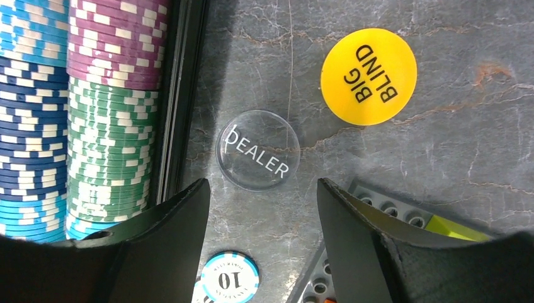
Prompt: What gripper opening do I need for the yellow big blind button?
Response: 5.0 cm

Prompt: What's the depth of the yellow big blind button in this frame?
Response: 14.3 cm

